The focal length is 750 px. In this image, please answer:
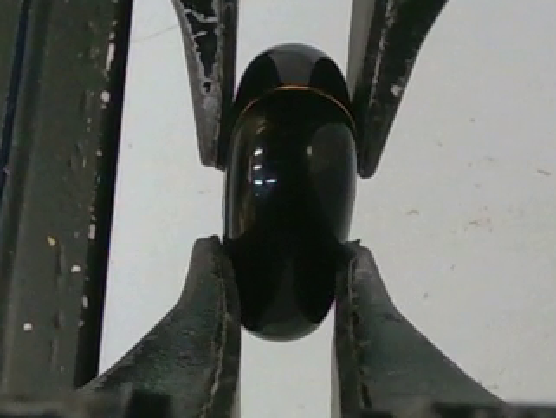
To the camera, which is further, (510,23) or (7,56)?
(7,56)

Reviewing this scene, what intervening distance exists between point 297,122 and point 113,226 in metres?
0.287

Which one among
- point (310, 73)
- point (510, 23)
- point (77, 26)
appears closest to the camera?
point (310, 73)

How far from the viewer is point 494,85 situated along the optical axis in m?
0.363

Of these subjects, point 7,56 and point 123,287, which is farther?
point 7,56

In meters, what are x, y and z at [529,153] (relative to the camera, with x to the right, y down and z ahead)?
(0.120, -0.027, 0.351)

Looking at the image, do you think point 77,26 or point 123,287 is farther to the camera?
point 77,26

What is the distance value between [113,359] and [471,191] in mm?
196

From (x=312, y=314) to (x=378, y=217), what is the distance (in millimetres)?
231

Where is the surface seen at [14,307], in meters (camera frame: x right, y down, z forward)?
(-0.138, 0.051, 0.396)

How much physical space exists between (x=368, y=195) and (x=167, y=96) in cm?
12.5

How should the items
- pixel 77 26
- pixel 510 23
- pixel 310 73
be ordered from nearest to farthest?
pixel 310 73, pixel 510 23, pixel 77 26

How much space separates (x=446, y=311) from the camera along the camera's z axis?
0.345 metres

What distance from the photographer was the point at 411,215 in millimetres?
359

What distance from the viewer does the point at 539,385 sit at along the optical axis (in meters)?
0.328

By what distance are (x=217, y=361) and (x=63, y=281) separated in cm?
32.3

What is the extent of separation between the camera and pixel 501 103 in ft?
1.182

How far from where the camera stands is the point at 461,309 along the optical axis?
1.127ft

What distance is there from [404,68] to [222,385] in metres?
0.067

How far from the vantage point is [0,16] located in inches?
17.37

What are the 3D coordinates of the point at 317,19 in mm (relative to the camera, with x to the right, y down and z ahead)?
(21, -101, 395)

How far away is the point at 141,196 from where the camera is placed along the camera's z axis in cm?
39.7

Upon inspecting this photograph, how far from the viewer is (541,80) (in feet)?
1.175
